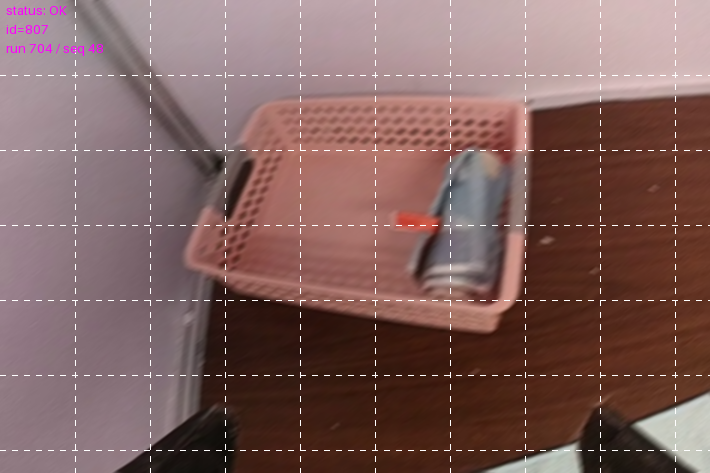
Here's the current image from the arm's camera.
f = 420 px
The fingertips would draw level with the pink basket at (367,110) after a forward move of 0.369 m.
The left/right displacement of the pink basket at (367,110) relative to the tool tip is 0.040 m left.
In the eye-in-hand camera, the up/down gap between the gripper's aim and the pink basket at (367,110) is 0.017 m up.
